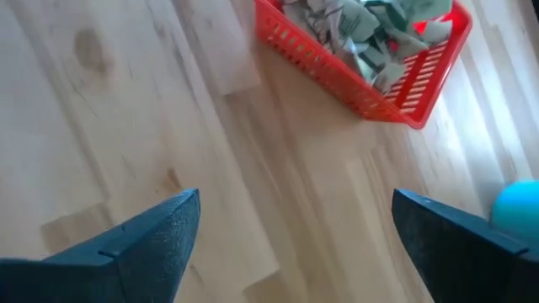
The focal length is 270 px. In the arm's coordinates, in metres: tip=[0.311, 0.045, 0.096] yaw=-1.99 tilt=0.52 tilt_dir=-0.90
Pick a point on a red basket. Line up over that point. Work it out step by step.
Red basket: at (301, 51)
Where the gripper would land: (251, 188)
Gap right in the image ≈ 0.028 m
Gap up in the image ≈ 0.099 m
Image right, in the arm's axes = (cos(yaw), sin(yaw)) = (cos(-1.99), sin(-1.99)) = (-0.407, -0.913)
Image up, in the arm's axes = (-sin(yaw), cos(yaw)) = (0.913, -0.407)
Move = gap right · image right + gap up · image up = 0.028 · (-0.407, -0.913) + 0.099 · (0.913, -0.407) = (0.079, -0.066) m
Target = tip + move = (0.311, 0.045) + (0.079, -0.066) = (0.390, -0.021) m
Distance to move = √(0.079² + (-0.066)²) = 0.103 m
Already lined up (within 0.02 m)? 0.103 ≥ 0.02, so no
